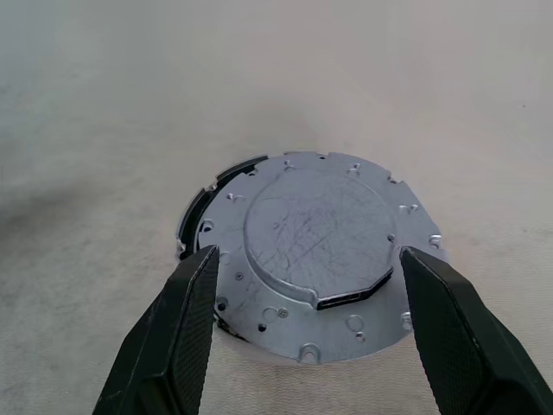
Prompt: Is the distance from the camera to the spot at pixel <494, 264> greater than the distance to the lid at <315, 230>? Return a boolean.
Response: true

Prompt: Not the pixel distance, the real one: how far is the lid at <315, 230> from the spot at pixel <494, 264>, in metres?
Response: Straight line: 0.086 m.

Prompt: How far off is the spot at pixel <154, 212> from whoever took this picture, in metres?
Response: 0.172 m from the camera.

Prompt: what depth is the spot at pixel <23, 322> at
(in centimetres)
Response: Approximately 13.4 cm.

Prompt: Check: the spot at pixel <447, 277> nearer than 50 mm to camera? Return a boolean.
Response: false

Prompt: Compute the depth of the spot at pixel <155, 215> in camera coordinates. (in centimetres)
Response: It's 17.0 cm away.

